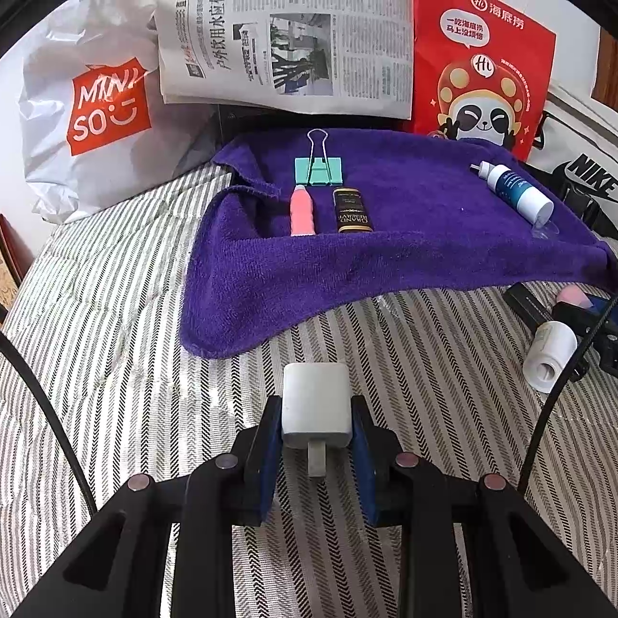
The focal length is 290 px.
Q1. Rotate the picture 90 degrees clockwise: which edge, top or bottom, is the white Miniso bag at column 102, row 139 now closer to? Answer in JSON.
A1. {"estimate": "top"}

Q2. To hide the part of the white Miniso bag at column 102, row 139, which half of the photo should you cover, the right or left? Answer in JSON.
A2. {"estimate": "left"}

